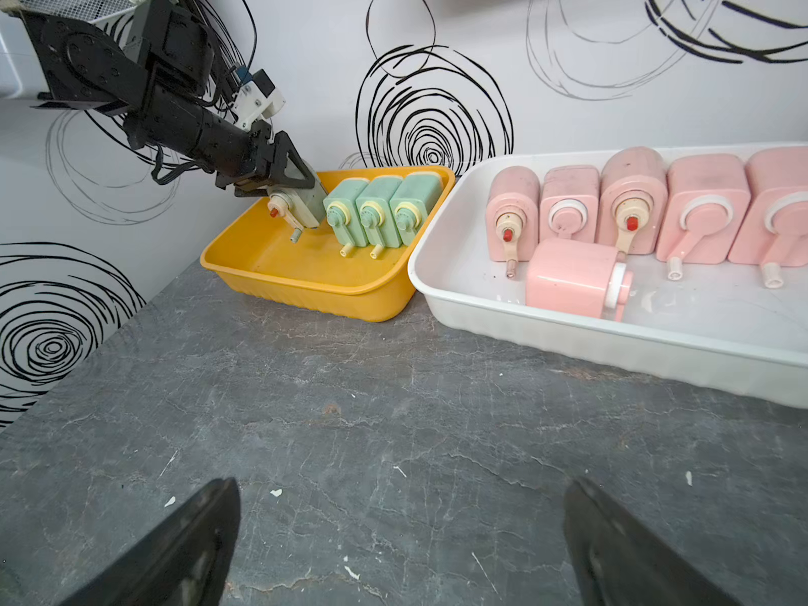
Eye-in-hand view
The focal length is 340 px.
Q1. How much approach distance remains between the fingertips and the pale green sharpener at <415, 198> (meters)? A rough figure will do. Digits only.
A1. 0.37

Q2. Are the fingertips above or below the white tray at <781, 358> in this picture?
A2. Below

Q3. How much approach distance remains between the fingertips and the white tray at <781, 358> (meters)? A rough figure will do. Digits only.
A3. 0.10

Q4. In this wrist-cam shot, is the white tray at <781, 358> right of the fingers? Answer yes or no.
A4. Yes

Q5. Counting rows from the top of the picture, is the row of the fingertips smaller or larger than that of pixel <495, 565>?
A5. Smaller

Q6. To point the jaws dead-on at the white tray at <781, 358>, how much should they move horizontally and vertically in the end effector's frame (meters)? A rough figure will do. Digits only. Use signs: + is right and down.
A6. (0.22, 0.03)

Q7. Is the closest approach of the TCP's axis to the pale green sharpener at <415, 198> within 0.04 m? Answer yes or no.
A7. Yes

